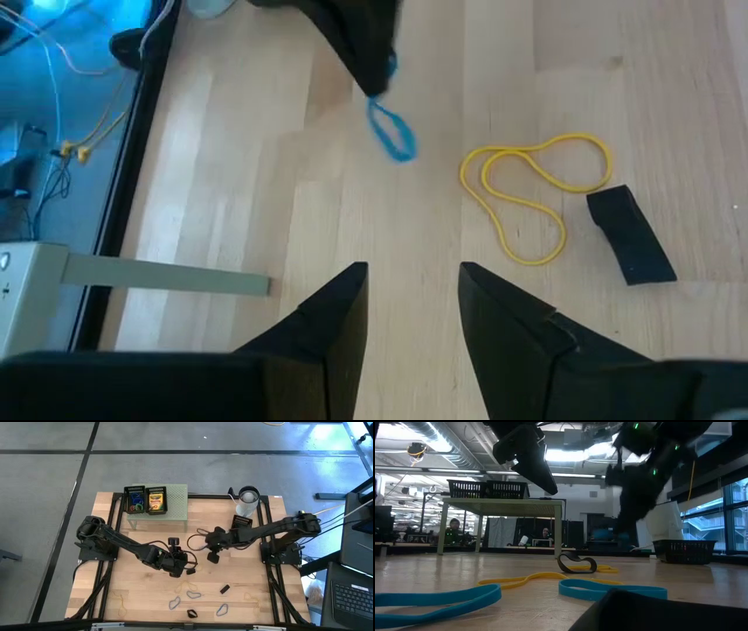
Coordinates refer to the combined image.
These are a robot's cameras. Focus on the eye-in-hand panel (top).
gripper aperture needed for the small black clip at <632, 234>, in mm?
I'd say 20 mm.

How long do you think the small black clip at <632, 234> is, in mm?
Looks like 49 mm.

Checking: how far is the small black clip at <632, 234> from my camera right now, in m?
The depth is 0.179 m.

